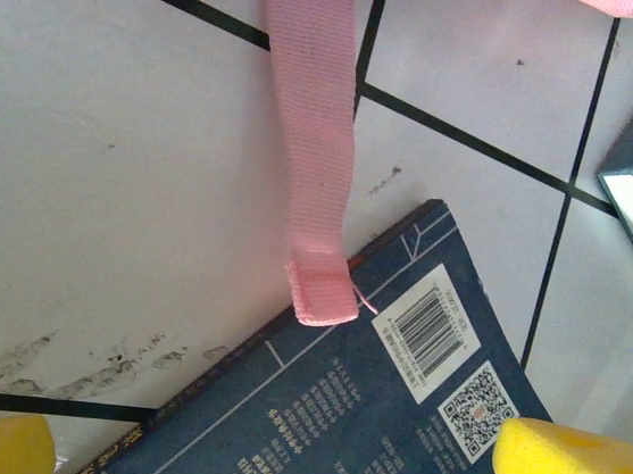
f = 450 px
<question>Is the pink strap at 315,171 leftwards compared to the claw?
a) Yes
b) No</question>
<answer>b</answer>
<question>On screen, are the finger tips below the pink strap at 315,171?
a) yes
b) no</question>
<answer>a</answer>
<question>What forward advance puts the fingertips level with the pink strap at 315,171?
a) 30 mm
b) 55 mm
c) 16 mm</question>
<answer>b</answer>
